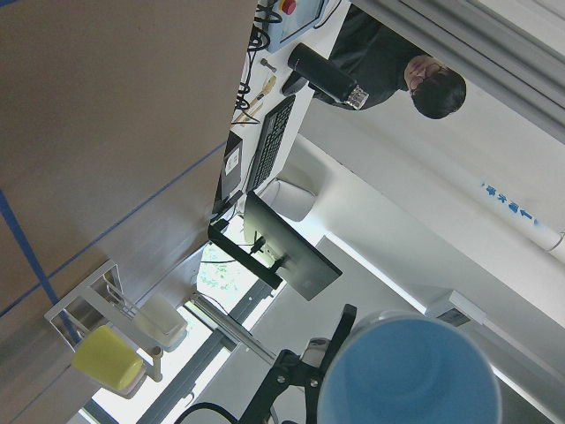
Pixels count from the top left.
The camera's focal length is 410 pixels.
**Question:** What's the depth to point (36,41)? Reply in plain English.
**Answer:** Around 33 centimeters.

**Question:** is point (286,263) nearer to camera compared to point (116,204)
Reply YES or NO.
**Answer:** NO.

**Question:** Is point (187,292) nearer the camera than point (334,276), or is it the reverse? Reply in plain English.
**Answer:** Point (334,276) sits closer.

**Question:** Compute the norm of the vector from point (334,276) to point (286,263). Reply in plain English.
**Answer:** Close to 23 centimeters.

**Question:** Measure point (36,41) to point (116,204), straight line. Reply in plain English.
**Answer:** About 31 centimeters apart.

**Question:** Taking point (156,92) as the reference, how far behind it is point (135,214) in depth? Reply in plain English.
**Answer:** By about 16 centimeters.

